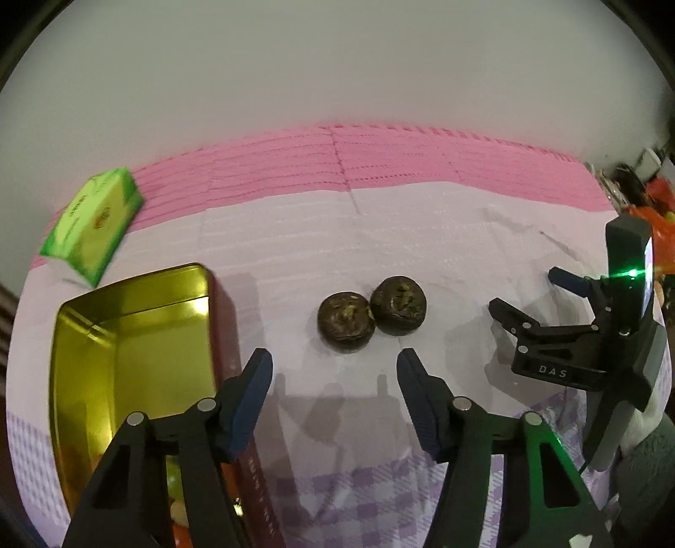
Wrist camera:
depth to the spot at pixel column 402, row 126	0.333 metres
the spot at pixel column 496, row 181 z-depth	0.290 metres
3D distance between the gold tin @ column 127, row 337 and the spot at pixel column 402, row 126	0.438 metres
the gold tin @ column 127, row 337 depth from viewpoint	0.171 metres
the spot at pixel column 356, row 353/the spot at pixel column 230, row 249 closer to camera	the spot at pixel column 356, row 353
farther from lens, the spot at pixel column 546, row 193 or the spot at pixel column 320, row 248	the spot at pixel column 546, row 193
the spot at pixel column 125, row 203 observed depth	0.222 metres
